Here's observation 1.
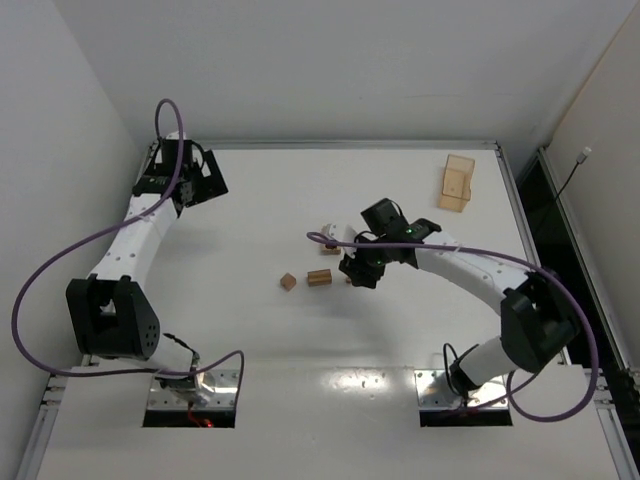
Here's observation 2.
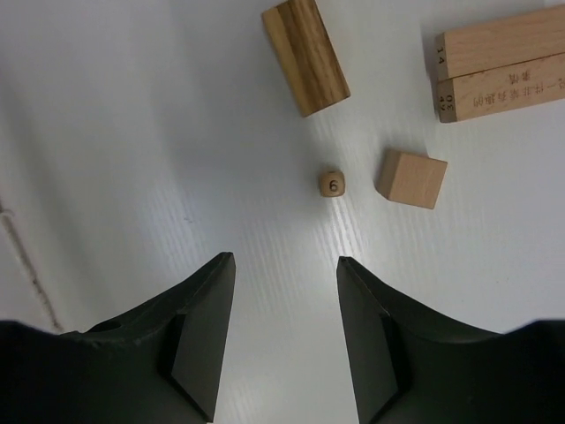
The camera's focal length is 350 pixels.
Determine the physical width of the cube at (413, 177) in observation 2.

~42 mm

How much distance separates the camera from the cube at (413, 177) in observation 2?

~207 mm

